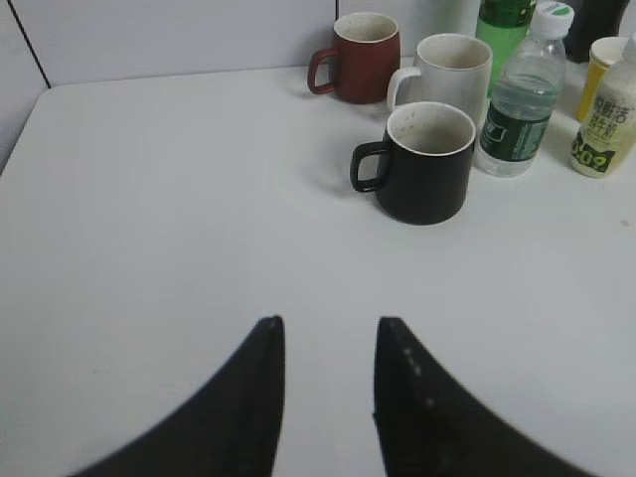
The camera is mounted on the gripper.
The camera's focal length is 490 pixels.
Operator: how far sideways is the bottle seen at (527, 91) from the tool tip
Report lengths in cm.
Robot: That's 18.7 centimetres right.
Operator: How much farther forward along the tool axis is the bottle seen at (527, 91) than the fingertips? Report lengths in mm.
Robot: The bottle seen at (527, 91): 368 millimetres.
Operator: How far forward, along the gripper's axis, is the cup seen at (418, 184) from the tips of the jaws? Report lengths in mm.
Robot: Approximately 329 millimetres.
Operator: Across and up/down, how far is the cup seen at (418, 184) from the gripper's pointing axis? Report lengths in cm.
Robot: The gripper should go 8.7 centimetres right and 5.2 centimetres down.
